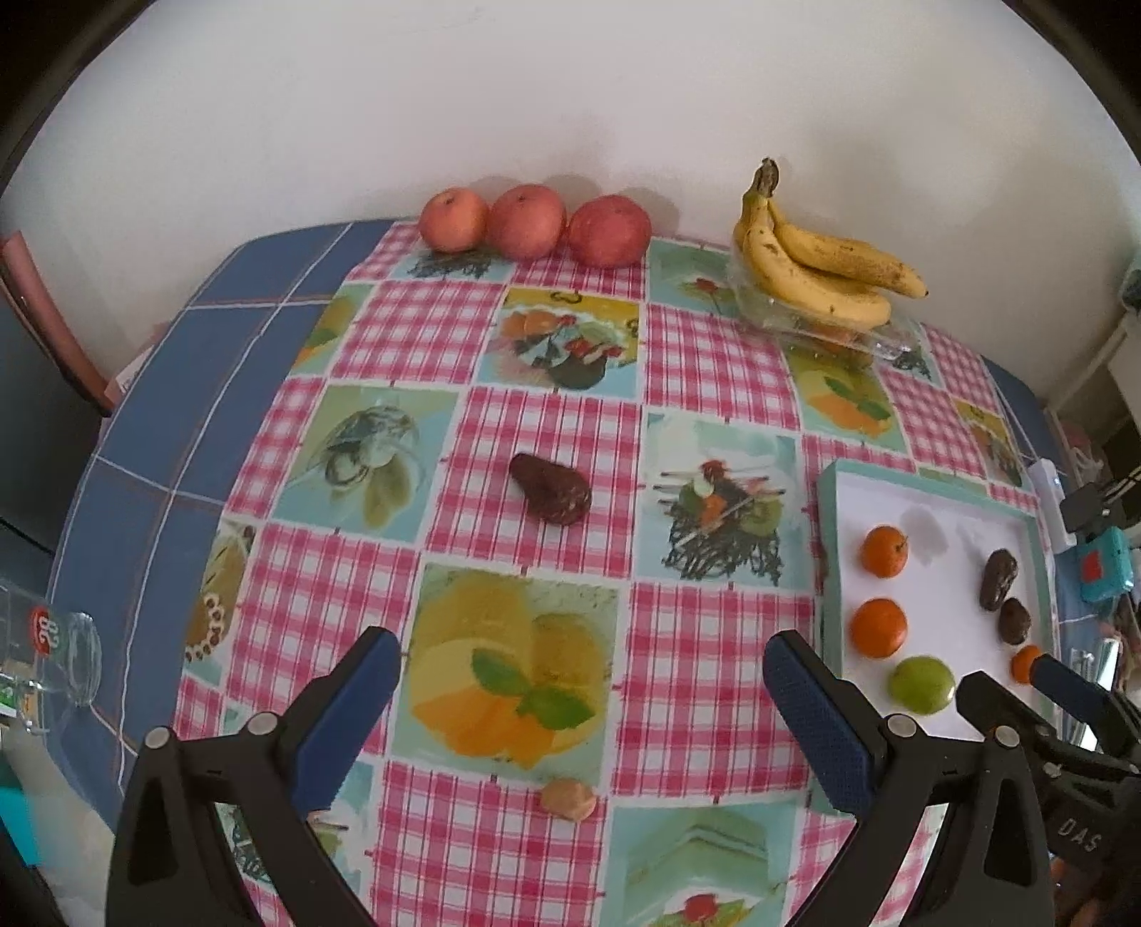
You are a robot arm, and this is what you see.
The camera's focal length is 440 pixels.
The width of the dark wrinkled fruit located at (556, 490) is 3 centimetres.
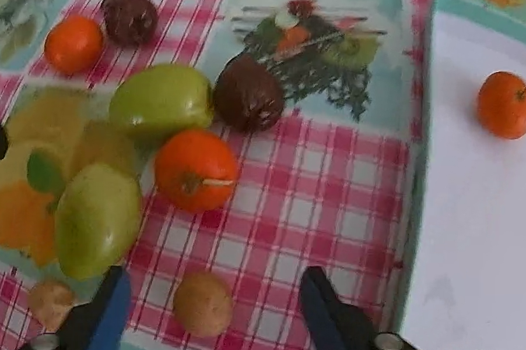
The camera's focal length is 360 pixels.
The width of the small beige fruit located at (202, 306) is 2 centimetres.
